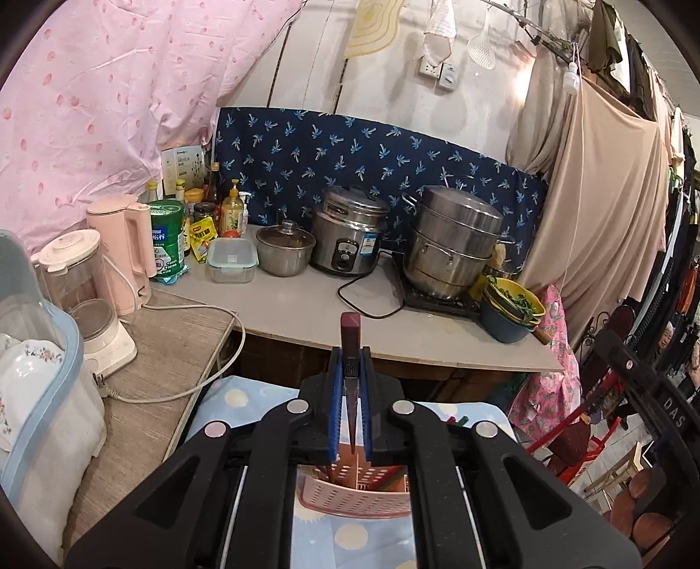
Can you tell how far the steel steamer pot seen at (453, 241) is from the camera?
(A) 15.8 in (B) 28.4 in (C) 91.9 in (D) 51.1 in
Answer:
B
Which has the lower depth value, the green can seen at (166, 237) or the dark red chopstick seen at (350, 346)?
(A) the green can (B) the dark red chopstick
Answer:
B
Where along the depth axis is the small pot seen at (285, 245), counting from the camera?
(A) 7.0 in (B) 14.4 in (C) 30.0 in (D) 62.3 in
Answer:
C
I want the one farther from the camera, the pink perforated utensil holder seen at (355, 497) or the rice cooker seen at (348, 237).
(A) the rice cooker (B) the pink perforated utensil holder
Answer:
A
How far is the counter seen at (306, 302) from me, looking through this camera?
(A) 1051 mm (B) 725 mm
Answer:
B
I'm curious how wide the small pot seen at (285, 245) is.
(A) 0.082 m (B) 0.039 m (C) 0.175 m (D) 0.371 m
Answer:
C
